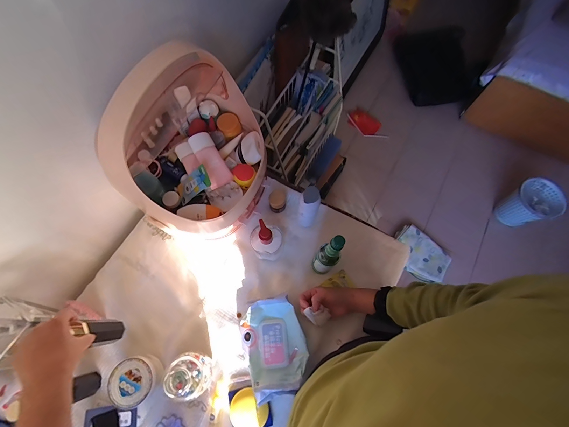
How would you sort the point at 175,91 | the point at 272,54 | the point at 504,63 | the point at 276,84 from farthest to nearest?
the point at 504,63 → the point at 276,84 → the point at 272,54 → the point at 175,91

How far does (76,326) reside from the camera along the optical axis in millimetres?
458

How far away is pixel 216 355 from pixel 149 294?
21.8 centimetres

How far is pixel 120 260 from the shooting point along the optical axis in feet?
2.239

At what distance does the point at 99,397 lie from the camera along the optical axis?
57.8 cm

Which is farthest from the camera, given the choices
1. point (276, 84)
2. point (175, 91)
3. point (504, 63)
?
point (504, 63)

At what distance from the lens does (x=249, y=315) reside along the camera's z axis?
0.605m

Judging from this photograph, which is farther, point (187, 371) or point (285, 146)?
point (285, 146)

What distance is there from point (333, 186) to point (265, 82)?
79.9 centimetres

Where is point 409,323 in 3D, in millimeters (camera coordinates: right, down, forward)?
(228, 200, 492)

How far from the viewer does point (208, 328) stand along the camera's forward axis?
62.0 centimetres

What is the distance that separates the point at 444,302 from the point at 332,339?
0.881 ft

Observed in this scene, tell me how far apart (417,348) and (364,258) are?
0.423 meters

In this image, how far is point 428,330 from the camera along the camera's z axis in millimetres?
273

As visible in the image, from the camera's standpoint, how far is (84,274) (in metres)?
0.658

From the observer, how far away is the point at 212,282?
660 mm

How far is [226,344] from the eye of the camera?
0.608m

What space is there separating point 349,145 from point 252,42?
85.6 centimetres

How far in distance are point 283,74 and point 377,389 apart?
3.105ft

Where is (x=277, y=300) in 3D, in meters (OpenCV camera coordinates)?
(-0.016, 0.196, 0.611)

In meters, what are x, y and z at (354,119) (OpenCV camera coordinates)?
(0.445, -0.596, 1.716)

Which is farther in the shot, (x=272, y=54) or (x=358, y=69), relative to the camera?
(x=358, y=69)
